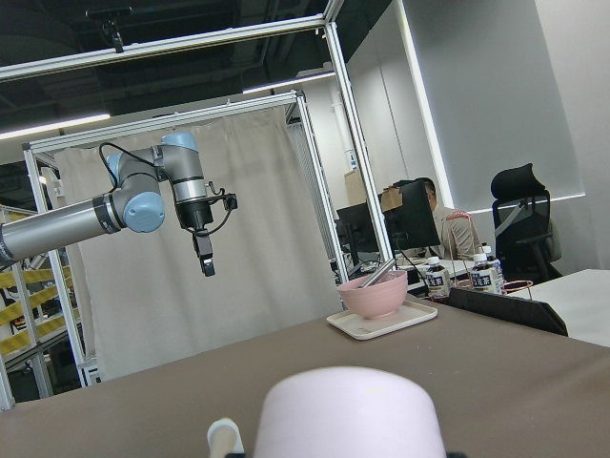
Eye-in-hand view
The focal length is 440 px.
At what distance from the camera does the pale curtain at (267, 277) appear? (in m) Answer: 1.97
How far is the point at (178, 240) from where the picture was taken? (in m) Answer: 1.92
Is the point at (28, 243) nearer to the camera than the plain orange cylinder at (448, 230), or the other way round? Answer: Can't see any plain orange cylinder
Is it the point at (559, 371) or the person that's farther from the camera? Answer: person
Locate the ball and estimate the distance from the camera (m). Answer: Not in the image
